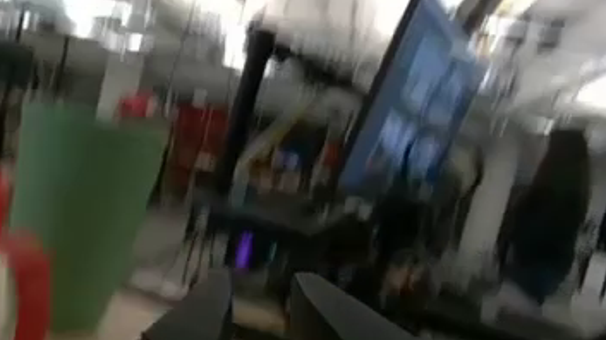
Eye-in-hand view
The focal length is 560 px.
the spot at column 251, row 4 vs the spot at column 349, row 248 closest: spot at column 349, row 248
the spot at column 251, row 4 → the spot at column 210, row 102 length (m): 0.93
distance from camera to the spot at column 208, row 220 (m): 1.27
